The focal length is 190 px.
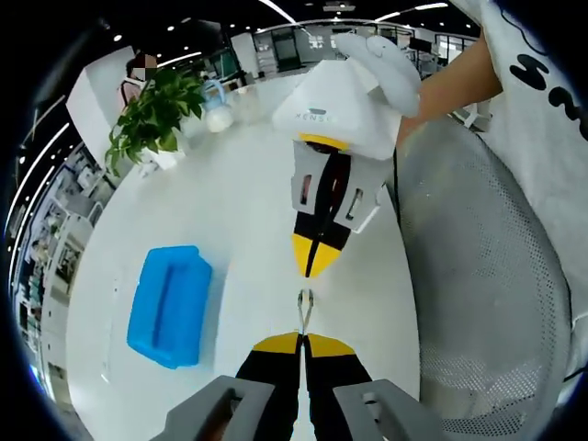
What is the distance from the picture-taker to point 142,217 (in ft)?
1.361

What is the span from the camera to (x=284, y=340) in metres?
0.097

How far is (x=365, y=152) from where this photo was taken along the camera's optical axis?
105 millimetres

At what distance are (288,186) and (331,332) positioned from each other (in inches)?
10.20

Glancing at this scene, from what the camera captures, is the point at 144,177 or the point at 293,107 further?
the point at 144,177

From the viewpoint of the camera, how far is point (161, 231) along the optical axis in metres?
0.362

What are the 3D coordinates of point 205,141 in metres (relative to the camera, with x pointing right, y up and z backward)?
(-0.355, 0.345, -0.572)

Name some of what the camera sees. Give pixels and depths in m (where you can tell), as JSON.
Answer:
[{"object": "tweezers", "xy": [303, 310], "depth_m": 0.231}, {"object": "grey mesh chair", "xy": [496, 303]}]

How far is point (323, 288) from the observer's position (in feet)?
0.795

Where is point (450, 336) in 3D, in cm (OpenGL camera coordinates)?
(17.3, -11.7, -15.9)

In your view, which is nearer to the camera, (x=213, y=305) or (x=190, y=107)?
(x=213, y=305)

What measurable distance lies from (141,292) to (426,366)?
0.424 metres

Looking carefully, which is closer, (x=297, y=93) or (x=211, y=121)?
(x=297, y=93)

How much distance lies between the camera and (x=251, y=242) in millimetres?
300

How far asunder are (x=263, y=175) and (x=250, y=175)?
1.25 inches

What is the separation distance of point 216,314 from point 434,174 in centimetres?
37.6

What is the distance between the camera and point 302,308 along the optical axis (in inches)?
9.15

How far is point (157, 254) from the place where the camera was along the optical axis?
0.265 meters
